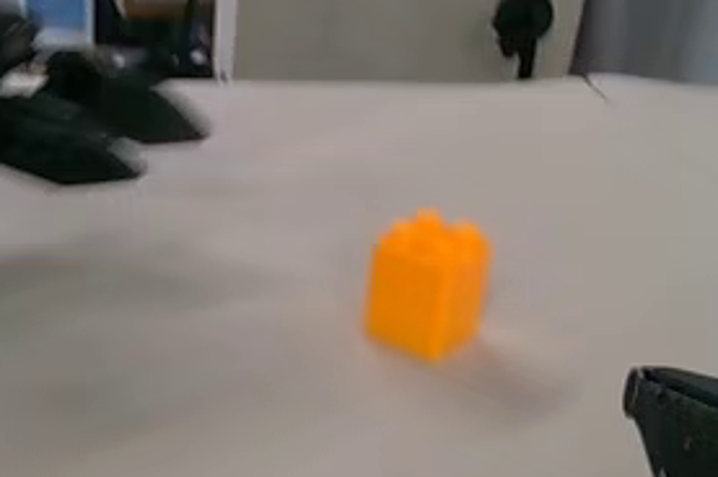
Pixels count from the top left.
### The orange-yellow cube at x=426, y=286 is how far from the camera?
roughly 349 mm

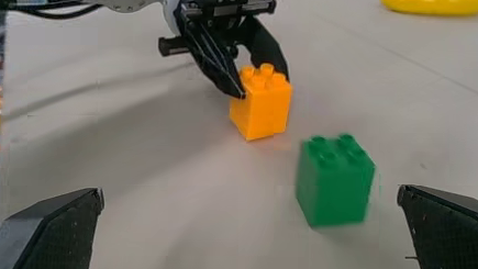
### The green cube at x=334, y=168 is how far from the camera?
roughly 219 mm

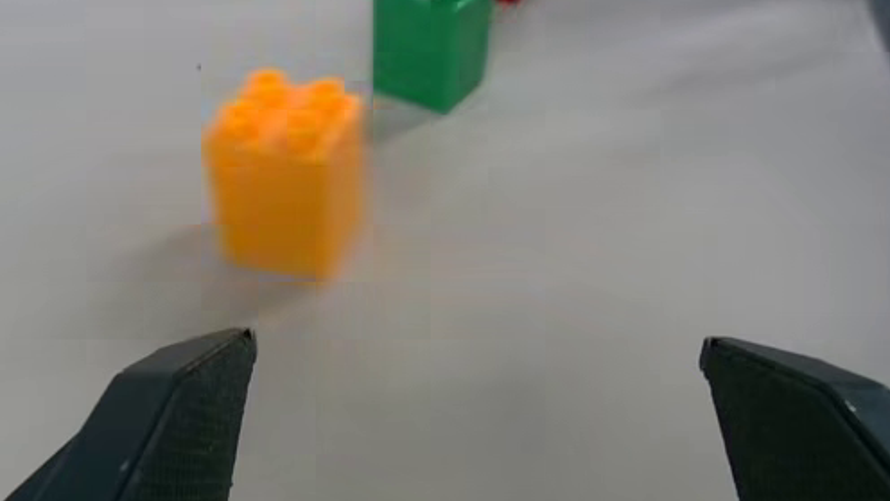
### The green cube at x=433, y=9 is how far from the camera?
roughly 233 mm

